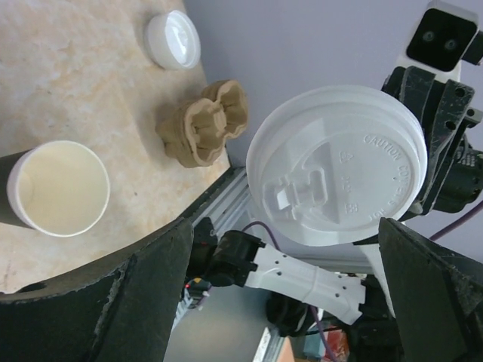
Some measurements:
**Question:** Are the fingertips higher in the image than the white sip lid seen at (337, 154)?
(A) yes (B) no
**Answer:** (B) no

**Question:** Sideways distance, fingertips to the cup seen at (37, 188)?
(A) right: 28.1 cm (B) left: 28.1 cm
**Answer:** (B) left: 28.1 cm

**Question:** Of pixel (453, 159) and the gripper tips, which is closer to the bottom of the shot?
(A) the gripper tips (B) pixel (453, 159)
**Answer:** (A) the gripper tips

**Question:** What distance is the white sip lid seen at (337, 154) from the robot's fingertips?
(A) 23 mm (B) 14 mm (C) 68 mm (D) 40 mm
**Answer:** (D) 40 mm

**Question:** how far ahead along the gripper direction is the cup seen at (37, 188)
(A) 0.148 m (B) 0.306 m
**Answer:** (A) 0.148 m

